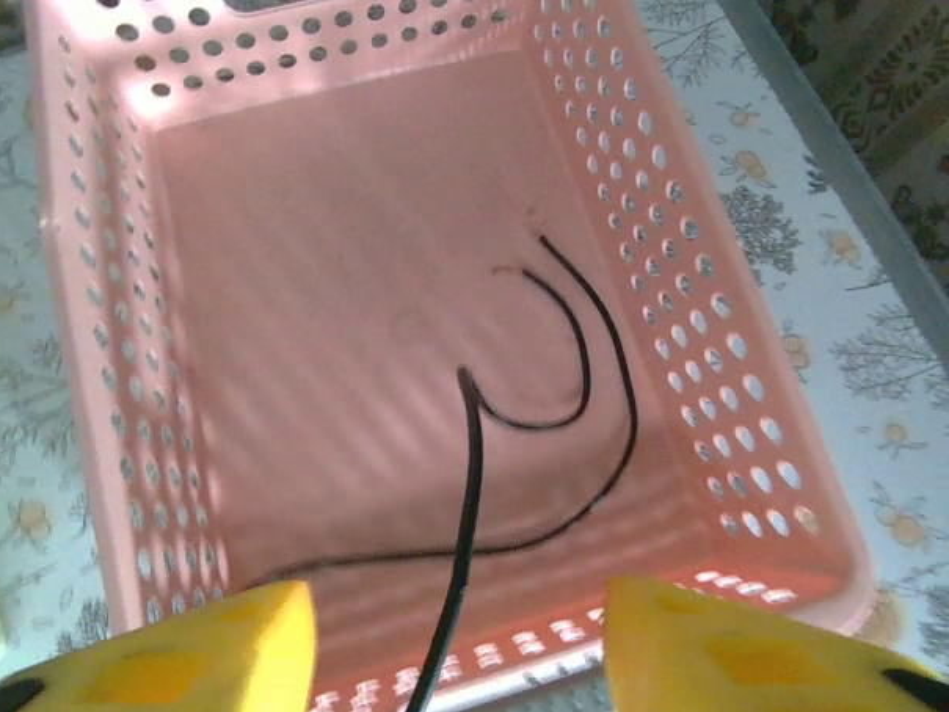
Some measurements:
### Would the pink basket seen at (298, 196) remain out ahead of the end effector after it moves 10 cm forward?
yep

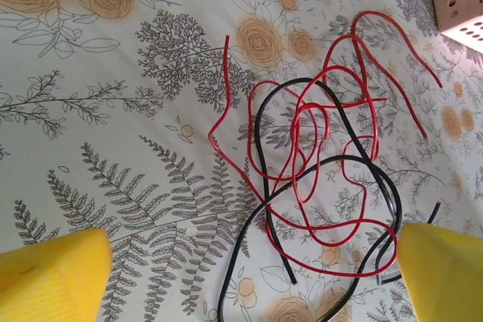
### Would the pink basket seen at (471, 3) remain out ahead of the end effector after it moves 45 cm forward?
nope

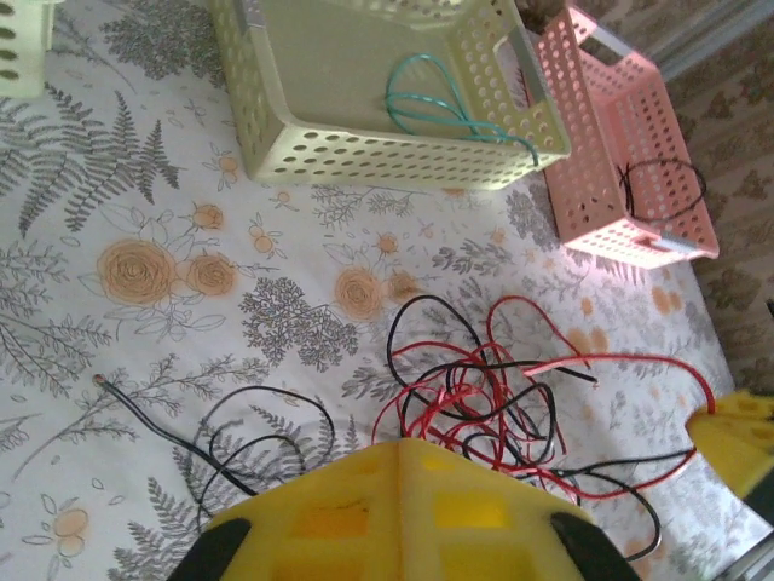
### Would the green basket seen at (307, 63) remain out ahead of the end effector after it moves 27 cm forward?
yep

